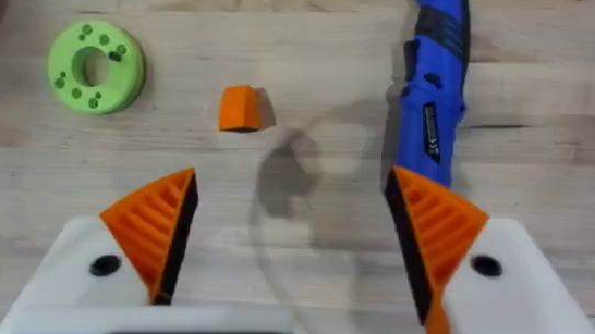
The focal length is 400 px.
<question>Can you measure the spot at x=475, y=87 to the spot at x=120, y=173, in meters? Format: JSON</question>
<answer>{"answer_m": 0.348}</answer>
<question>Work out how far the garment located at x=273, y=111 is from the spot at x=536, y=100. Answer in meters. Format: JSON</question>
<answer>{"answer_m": null}</answer>
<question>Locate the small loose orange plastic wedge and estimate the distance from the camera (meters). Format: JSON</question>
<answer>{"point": [239, 108], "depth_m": 0.306}</answer>
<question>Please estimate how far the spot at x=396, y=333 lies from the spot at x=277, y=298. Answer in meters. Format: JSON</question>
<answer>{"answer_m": 0.118}</answer>
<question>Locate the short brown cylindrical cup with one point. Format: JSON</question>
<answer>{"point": null}</answer>
